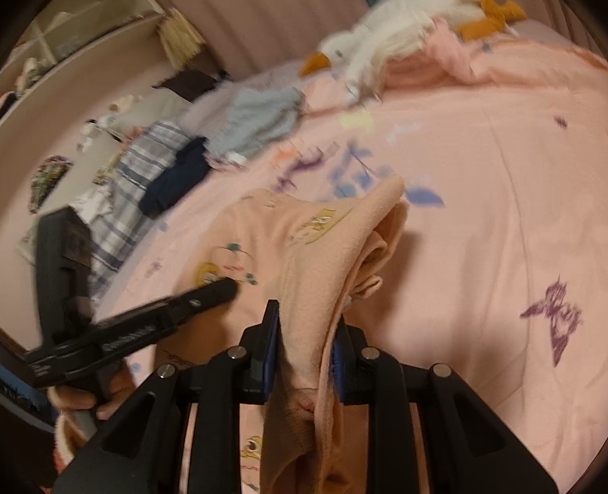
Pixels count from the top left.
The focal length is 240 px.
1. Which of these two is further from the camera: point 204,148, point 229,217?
Point 204,148
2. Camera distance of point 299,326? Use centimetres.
~9.1 centimeters
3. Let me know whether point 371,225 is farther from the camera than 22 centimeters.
No
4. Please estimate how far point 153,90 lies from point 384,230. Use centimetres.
~154.6 centimeters
